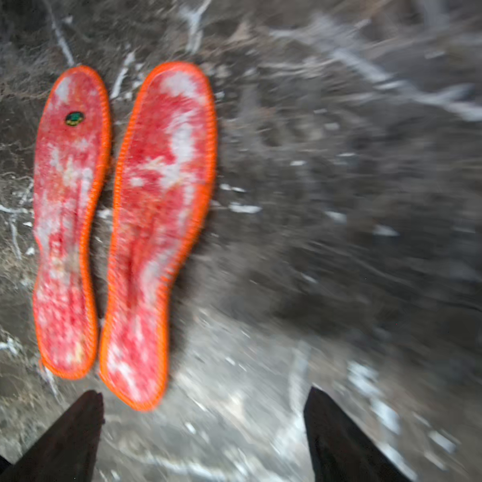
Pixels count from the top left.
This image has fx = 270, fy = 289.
> sideways offset the insole near [166, 163] vs gripper
Give it in cm. A rough figure will do.
3 cm to the left
> To grab the small green sticker near [75, 117], do I steer left or right?
left
> How far forward must the end effector still travel before its fingertips draw level with the small green sticker near [75, 117]? Give it in cm. A rough figure will do.
~18 cm
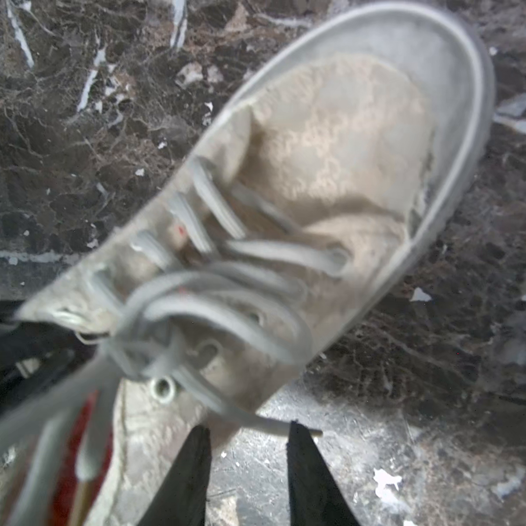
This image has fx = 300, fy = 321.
> sideways offset the shoe near [312, 194] vs gripper
Give it in cm. A rough figure will do.
2 cm to the right
> How far forward must the end effector still travel before its fingertips draw level with the shoe near [312, 194]? Give it in cm. A rough figure will do.
~4 cm
